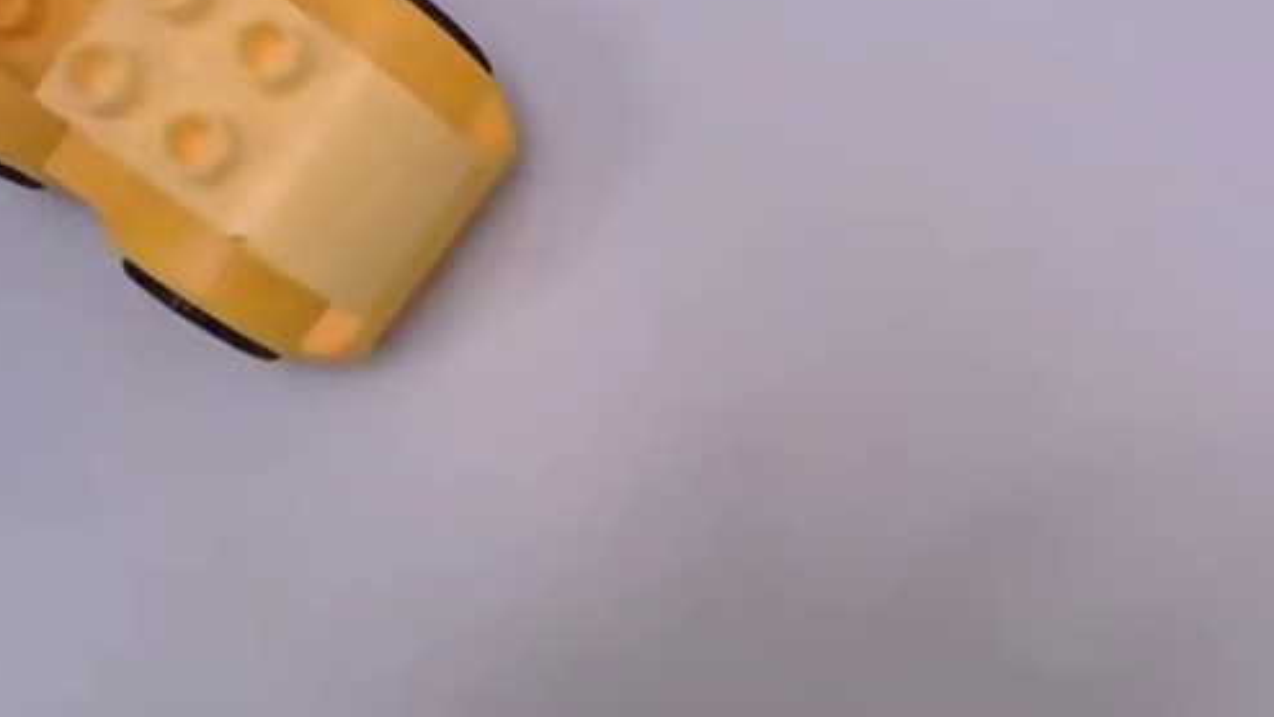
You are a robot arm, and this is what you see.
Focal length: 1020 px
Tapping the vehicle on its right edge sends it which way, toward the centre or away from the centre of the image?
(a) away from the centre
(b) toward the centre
a

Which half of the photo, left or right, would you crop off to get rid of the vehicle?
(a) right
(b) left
b

